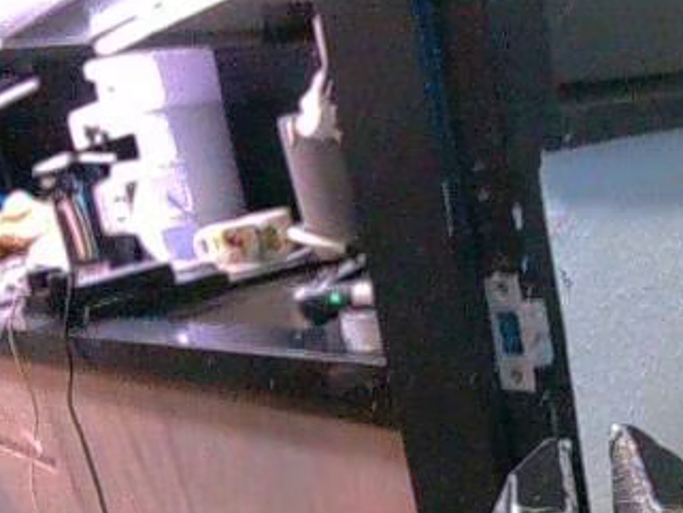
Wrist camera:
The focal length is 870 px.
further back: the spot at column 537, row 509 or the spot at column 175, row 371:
The spot at column 175, row 371.
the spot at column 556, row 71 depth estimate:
49 cm.
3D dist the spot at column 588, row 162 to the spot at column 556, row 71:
5 cm.
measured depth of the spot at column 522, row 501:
9 cm.
